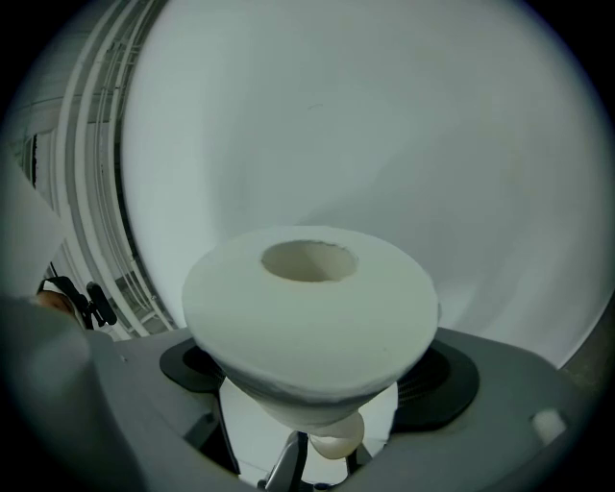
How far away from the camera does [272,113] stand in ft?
0.34

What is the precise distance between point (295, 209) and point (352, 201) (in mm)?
54

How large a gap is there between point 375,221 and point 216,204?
18.7 centimetres

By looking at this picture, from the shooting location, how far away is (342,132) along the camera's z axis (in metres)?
0.10

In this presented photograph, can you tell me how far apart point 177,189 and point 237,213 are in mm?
139

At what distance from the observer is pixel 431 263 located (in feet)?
0.38

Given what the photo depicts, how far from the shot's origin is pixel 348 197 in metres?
0.12

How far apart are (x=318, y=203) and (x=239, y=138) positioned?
10.8 centimetres

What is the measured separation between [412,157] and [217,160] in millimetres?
196

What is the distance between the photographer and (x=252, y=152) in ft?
0.41

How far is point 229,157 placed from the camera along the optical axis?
13.4 centimetres

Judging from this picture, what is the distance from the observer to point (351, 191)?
0.12 m

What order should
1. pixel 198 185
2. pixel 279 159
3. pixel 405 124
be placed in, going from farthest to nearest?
pixel 198 185 > pixel 279 159 > pixel 405 124

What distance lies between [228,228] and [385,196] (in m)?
0.18

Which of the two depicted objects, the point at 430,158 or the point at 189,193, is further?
the point at 189,193

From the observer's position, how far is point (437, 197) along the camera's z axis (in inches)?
3.61

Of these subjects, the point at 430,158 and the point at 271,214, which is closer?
the point at 430,158

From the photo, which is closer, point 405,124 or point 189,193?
point 405,124

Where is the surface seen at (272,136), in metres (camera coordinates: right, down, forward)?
(-0.033, -0.101, 0.114)

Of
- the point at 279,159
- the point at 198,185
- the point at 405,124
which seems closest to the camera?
the point at 405,124

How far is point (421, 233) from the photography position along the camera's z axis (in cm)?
10.8

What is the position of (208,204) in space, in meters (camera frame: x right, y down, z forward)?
(-0.137, -0.057, 0.172)

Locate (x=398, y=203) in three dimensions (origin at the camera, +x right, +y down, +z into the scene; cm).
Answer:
(7.4, -3.5, 10.6)
